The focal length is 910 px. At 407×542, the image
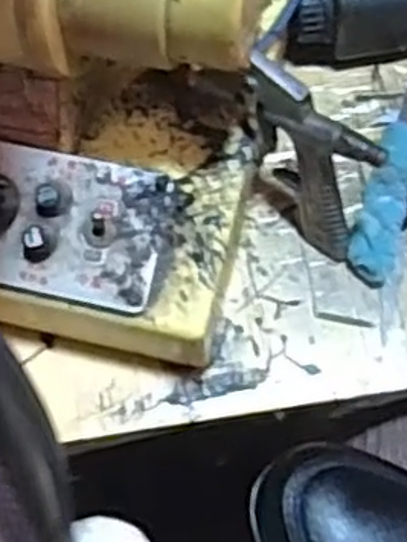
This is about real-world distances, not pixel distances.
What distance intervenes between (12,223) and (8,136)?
4.7 cm

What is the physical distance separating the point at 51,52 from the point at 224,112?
12.6 cm

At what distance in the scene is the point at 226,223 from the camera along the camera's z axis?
446 millimetres

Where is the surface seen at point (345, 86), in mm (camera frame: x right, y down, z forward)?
(86, -112, 541)

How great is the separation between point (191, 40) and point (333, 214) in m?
0.150

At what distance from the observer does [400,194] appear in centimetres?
49.5

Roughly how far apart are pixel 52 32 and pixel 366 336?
230mm

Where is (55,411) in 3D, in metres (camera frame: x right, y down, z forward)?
(-0.074, 0.068, 0.475)

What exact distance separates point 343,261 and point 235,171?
0.082m

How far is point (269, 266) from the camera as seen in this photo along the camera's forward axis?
497 mm

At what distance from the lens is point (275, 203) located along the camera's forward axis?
20.10 inches

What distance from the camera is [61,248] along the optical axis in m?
0.431

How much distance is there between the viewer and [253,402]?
1.556ft

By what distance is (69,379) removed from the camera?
481 millimetres

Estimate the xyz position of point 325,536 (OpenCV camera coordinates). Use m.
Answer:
(0.053, 0.113, 0.417)

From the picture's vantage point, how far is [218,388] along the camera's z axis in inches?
18.73

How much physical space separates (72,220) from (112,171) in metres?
0.029

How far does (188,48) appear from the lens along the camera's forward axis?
14.42 inches
